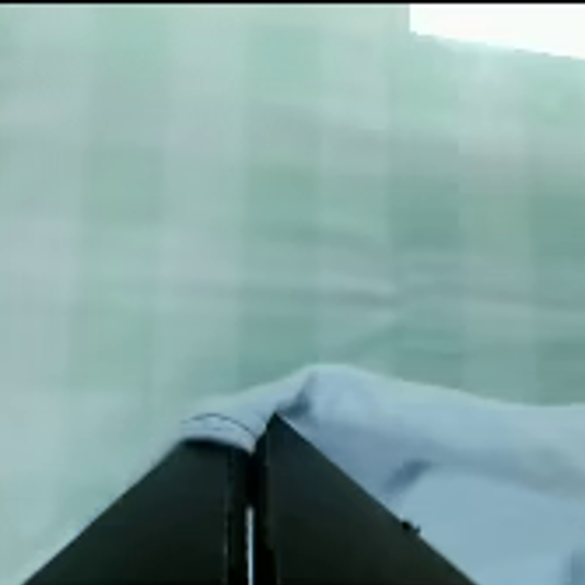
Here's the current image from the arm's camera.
Any idea how far point <464, 264> is from point <274, 281>?
[1] 59 mm [2] 97 mm [3] 160 mm
2
What's the depth to point <57, 341>?
[1] 369 mm [2] 224 mm
1
What's the distance to point <303, 75> from the camera position?
[1] 427 mm [2] 219 mm
1
Work out how far point <274, 281> is from the camera's viewpoint.
[1] 399 mm [2] 140 mm [3] 236 mm
1
